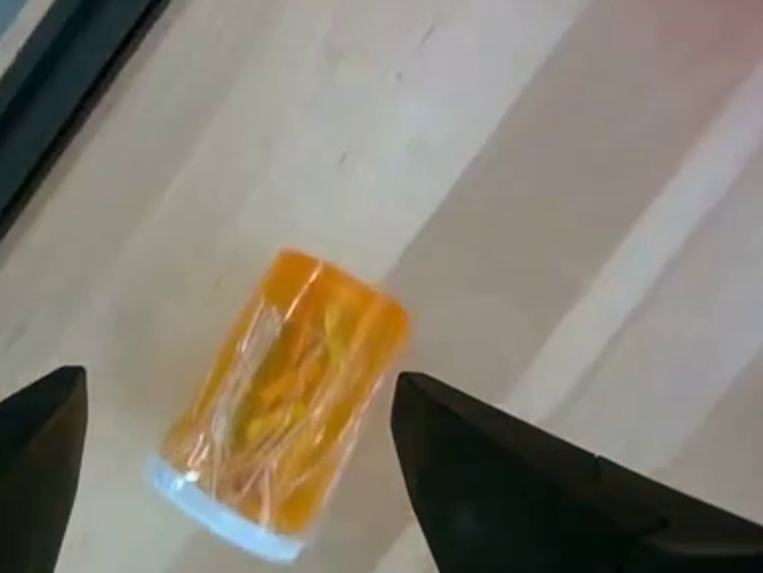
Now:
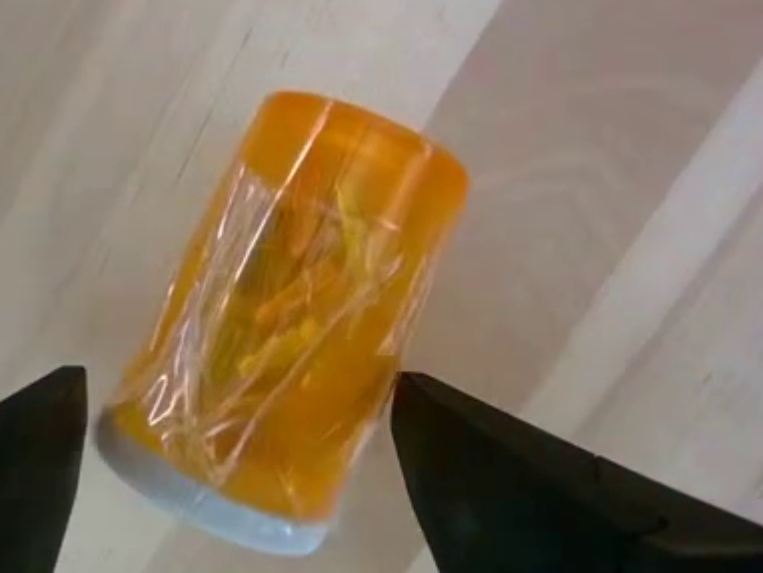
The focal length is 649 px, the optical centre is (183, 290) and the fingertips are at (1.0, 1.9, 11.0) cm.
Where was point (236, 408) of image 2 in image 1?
[248, 457]
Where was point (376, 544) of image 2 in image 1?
[336, 562]
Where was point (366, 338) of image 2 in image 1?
[336, 420]
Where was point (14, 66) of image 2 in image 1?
[101, 203]
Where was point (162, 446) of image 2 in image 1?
[196, 478]
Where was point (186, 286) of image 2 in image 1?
[221, 374]
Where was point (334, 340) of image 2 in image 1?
[316, 419]
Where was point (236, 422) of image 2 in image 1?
[248, 466]
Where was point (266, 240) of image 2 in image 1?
[276, 348]
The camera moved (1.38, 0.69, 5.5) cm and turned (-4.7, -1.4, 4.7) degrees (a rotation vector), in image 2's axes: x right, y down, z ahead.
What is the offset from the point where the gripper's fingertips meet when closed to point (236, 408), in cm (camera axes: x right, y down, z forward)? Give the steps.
Match in image 1: (248, 457)
Lens distortion: small
With the camera's turn undone = (248, 457) rotated by (4.7, 1.4, -4.7) degrees = (274, 395)
Disparity in x = 274 - 236 = 38 px
Pixels from centre = 274 - 183 = 91 px
Depth = (focal length * move right - pixels from centre * move ahead) / disparity = (649 * 1.38 - 91 * 5.5) / 38 = (895.62 - 500.5) / 38 = 395.12 / 38 = 10.4 cm
Right of the camera = (x - centre x) * depth / focal length = (236 - 183) * 10.4 / 649 = 0.8 cm
Down from the camera = (y - centre y) * depth / focal length = (408 - 290) * 10.4 / 649 = 1.9 cm
From the fingertips = (right, down, depth) - fingertips = (0.8, 1.9, 10.4) - (1.0, 1.9, 11.0) = (-0.2, 0.0, -0.6) cm
Is that point where the fingertips would close? yes
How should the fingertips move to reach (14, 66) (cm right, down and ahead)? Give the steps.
Match in image 1: (101, 203)
Lens distortion: small
With the camera's turn undone = (101, 203) rotated by (4.7, 1.4, -4.7) degrees = (107, 155)
Disparity in x = 107 - 14 = 93 px
Pixels from centre = 107 - 183 = -76 px
Depth = (focal length * move right - pixels from centre * move ahead) / disparity = (649 * 1.38 - (-76) * 5.5) / 93 = (895.62 - (-418)) / 93 = 1313.62 / 93 = 14.1 cm
Right of the camera = (x - centre x) * depth / focal length = (14 - 183) * 14.1 / 649 = -3.7 cm
Down from the camera = (y - centre y) * depth / focal length = (66 - 290) * 14.1 / 649 = -4.9 cm
From the fingertips = (right, down, depth) - fingertips = (-3.7, -4.9, 14.1) - (1.0, 1.9, 11.0) = (-4.7, -6.8, 3.1) cm
Is that point where the fingertips would close? no
